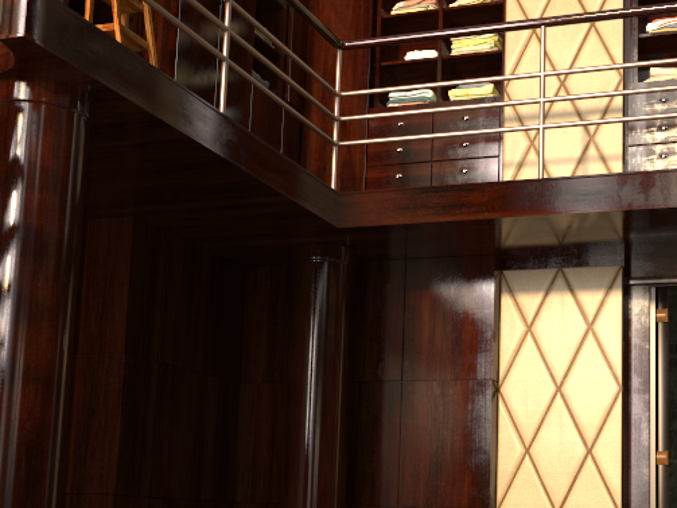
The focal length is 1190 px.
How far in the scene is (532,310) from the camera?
571 cm

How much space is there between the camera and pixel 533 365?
5648 millimetres

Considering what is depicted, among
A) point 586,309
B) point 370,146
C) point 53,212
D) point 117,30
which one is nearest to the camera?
point 53,212

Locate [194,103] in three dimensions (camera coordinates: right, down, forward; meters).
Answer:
(-0.50, -0.53, 4.29)

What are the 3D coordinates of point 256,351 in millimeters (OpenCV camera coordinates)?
(-420, 500, 6160)

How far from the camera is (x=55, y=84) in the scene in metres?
3.78

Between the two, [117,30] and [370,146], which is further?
[370,146]

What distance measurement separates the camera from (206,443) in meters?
5.80

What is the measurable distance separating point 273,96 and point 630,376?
7.03ft

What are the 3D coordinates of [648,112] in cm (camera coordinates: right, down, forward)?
(150, -69, 577)

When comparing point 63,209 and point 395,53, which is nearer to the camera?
point 63,209

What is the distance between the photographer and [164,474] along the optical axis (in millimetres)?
5454

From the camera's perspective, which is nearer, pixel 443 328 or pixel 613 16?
pixel 613 16

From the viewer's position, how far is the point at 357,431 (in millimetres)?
5836

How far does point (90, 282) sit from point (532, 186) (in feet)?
6.51

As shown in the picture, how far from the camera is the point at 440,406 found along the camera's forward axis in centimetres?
569

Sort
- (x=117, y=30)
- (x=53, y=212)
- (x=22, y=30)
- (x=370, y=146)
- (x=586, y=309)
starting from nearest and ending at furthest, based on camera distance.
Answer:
(x=22, y=30) < (x=53, y=212) < (x=117, y=30) < (x=586, y=309) < (x=370, y=146)

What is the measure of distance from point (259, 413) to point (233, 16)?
6.42ft

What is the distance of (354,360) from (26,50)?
9.17ft

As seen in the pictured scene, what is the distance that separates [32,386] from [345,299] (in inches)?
91.8

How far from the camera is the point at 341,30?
6547mm

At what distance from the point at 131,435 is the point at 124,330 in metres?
0.46

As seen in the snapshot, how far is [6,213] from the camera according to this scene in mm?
3677
